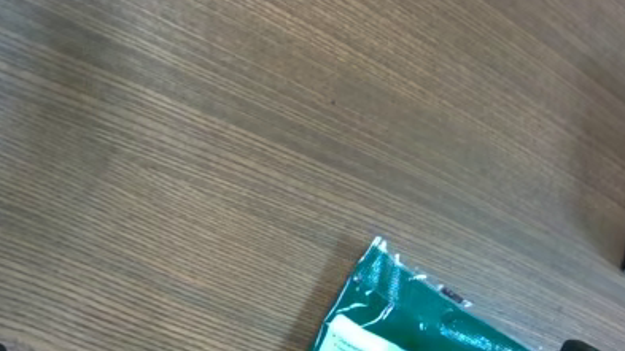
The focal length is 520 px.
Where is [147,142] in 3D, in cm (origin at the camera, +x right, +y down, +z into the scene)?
(-7.9, -1.6, 24.2)

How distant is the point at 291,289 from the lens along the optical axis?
26.8cm

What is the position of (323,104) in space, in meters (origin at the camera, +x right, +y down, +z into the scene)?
(0.006, -0.039, 0.282)

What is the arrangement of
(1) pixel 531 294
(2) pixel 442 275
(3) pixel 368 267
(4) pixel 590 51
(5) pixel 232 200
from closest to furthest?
(5) pixel 232 200, (3) pixel 368 267, (2) pixel 442 275, (1) pixel 531 294, (4) pixel 590 51

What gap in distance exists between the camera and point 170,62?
0.817 feet

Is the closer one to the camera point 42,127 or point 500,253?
point 42,127

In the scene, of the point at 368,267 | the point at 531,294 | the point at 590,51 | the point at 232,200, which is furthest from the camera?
the point at 590,51

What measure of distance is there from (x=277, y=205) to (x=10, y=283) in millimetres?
128

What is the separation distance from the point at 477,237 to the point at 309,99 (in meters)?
0.14

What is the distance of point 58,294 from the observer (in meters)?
0.22

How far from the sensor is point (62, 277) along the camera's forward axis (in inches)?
8.77

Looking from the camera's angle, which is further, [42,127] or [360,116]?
[360,116]

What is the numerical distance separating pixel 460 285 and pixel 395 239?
0.05 metres

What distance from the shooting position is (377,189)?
293mm

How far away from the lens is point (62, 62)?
22.9 centimetres

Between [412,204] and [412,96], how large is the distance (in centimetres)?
6.3

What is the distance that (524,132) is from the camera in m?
0.34

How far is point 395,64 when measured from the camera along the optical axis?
0.30 m

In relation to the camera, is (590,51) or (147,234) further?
(590,51)

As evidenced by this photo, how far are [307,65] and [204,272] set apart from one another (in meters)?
0.12

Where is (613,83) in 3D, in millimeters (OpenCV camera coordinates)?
(215, -66, 380)

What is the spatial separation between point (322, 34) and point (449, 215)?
5.10 inches

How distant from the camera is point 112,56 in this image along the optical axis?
238mm
